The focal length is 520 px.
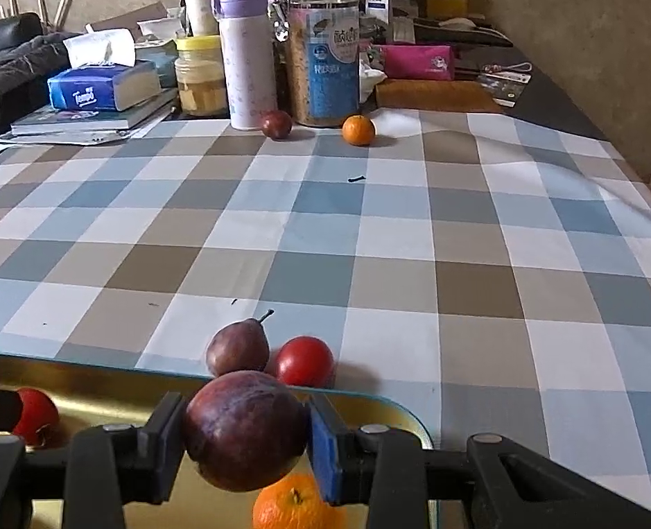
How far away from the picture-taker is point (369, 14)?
2.979 ft

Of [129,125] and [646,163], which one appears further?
[646,163]

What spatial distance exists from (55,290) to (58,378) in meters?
0.134

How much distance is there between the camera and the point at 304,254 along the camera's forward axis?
421 mm

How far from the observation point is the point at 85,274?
40.1 cm

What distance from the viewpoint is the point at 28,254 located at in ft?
1.420

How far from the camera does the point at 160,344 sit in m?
0.335

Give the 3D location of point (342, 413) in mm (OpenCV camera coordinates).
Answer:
(10, 77, 261)

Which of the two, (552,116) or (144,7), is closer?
(552,116)

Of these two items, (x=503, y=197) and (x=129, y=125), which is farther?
(x=129, y=125)

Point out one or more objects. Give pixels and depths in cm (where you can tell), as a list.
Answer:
- plum [245,430]: 11.6 cm
- orange [295,512]: 20.4 cm
- tomato [37,414]: 24.7 cm
- tin [403,421]

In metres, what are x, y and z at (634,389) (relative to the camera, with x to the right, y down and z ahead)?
(0.207, 0.079, 0.292)

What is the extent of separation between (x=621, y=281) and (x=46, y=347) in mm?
455

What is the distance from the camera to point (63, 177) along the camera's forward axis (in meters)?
0.570

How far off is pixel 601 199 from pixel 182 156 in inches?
18.90

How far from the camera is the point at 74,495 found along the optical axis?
6.3cm

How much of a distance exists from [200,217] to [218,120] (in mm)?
277

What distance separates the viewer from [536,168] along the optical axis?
0.541 m
